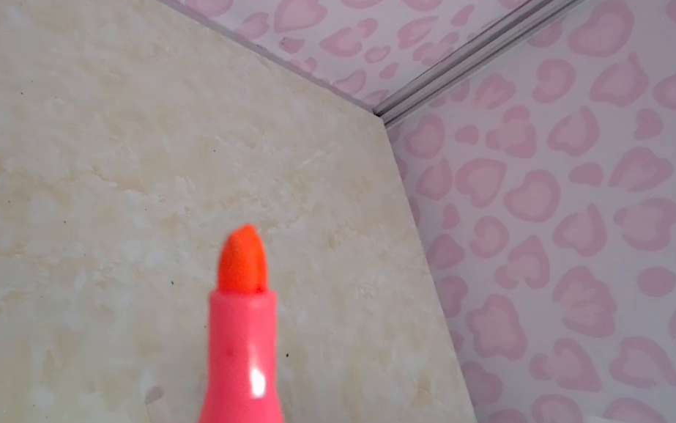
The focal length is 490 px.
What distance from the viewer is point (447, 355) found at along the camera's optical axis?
0.727m

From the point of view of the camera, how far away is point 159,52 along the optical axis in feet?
1.601

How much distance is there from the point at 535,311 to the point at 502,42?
14.74 inches

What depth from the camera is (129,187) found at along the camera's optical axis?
0.390 m

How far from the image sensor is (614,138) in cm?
74.4

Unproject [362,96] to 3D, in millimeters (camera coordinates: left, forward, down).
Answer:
(-31, 879, -182)

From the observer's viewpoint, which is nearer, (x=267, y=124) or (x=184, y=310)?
(x=184, y=310)

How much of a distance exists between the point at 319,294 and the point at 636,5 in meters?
0.559

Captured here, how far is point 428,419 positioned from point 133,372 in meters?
0.402

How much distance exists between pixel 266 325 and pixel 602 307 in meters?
0.736

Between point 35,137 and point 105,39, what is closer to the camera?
point 35,137

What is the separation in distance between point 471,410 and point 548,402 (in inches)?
4.08

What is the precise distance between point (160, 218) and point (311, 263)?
0.200 m

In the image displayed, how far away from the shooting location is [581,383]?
72.0cm

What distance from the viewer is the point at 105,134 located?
39.2 cm

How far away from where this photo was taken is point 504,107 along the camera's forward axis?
0.830m

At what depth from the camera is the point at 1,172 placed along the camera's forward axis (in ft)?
0.995

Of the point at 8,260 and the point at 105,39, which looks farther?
the point at 105,39

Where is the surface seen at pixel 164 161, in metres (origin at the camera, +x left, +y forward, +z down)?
(0.162, 0.433, -0.043)

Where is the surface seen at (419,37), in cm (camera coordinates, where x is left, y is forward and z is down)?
(-11.0, 79.5, -24.2)

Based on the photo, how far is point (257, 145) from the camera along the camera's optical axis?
1.847 feet

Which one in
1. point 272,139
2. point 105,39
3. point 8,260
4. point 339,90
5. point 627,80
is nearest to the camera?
point 8,260

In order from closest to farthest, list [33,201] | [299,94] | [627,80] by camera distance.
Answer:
1. [33,201]
2. [299,94]
3. [627,80]
